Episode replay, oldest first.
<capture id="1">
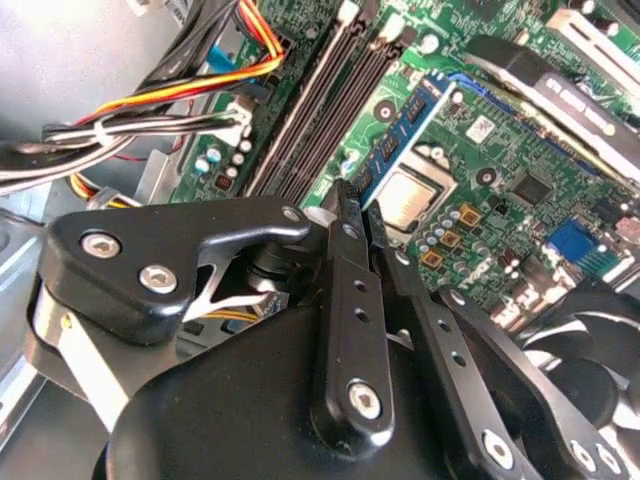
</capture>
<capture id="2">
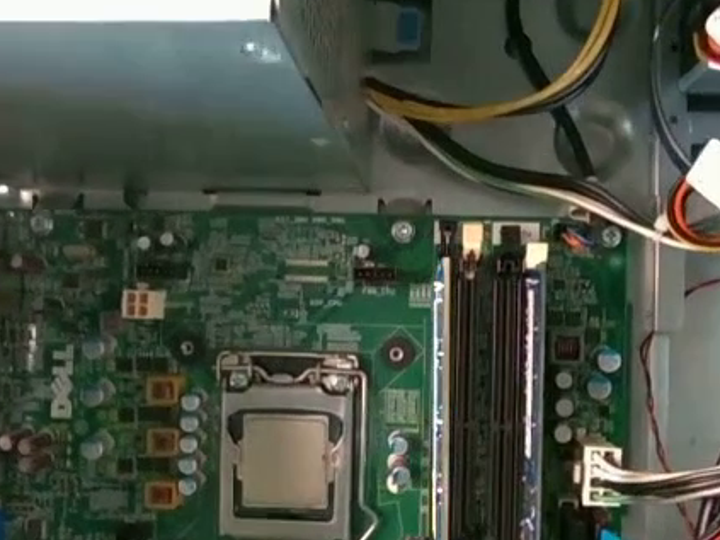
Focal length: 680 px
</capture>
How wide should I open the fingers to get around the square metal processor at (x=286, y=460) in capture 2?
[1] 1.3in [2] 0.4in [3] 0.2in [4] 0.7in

[1] 1.3in

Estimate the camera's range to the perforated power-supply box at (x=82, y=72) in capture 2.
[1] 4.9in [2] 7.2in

[1] 4.9in

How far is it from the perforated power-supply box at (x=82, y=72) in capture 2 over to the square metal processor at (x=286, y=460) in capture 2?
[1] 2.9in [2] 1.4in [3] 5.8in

[3] 5.8in

